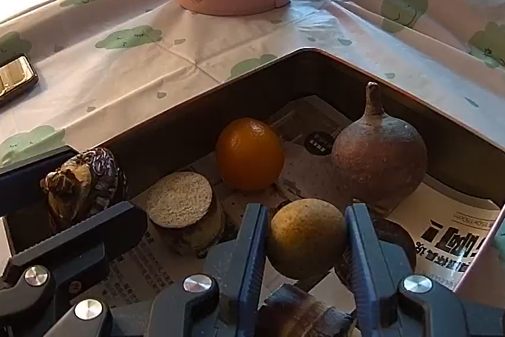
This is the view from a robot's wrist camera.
* **the orange seen at (x=251, y=159) measured width:** 3.4 centimeters
* **depth at the brown fruit seen at (x=379, y=156):** 16.2 centimeters
* **real distance the small fruit seen at (x=306, y=236) to the brown fruit seen at (x=379, y=156):** 7.0 centimeters
* **farther target (the orange seen at (x=251, y=159), the small fruit seen at (x=306, y=236)):** The orange
